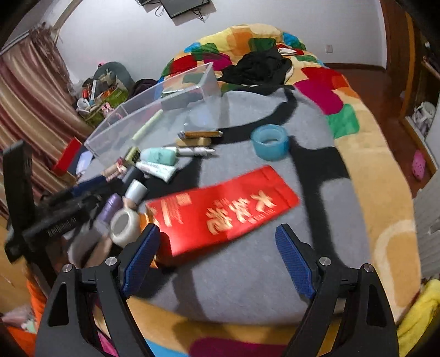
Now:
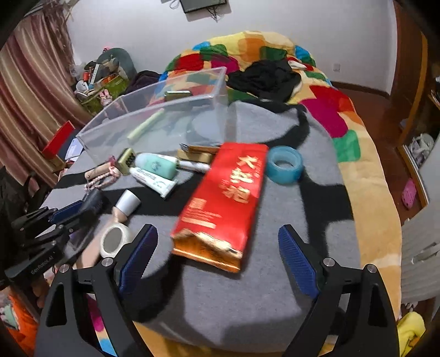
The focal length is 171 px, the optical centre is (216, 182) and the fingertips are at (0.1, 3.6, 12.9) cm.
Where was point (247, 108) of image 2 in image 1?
[237, 95]
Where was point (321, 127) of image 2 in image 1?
[312, 102]
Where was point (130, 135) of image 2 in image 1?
[134, 136]
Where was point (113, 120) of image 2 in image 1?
[117, 124]
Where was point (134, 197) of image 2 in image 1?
[141, 186]
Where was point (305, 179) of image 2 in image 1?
[295, 146]
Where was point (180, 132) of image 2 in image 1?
[179, 126]
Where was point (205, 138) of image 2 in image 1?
[201, 128]
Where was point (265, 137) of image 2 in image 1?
[255, 117]
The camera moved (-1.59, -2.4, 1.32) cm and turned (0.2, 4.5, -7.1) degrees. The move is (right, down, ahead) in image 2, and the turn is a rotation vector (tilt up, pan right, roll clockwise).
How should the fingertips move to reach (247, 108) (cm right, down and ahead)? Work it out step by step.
Match in image 1: (237, 95)
Lens distortion: too large to triangulate
Depth by eye: about 25.5 cm
Right of the camera: about 5.0 cm
Down from the camera: about -12.0 cm
From the fingertips = (right, down, depth) - fingertips = (5.0, -12.0, 25.5) - (0.1, 3.6, 12.9) = (4.9, -15.6, 12.6) cm
Between the fingers? no
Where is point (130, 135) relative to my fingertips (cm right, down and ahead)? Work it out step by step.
Match in image 1: (134, 136)
Lens distortion: too large to triangulate
Depth by eye: about 21.8 cm
Right of the camera: about -12.5 cm
Down from the camera: about -6.8 cm
From the fingertips = (right, down, depth) - fingertips = (-12.5, -6.8, 21.8) - (0.1, 3.6, 12.9) = (-12.6, -10.4, 8.9) cm
Between the fingers? no
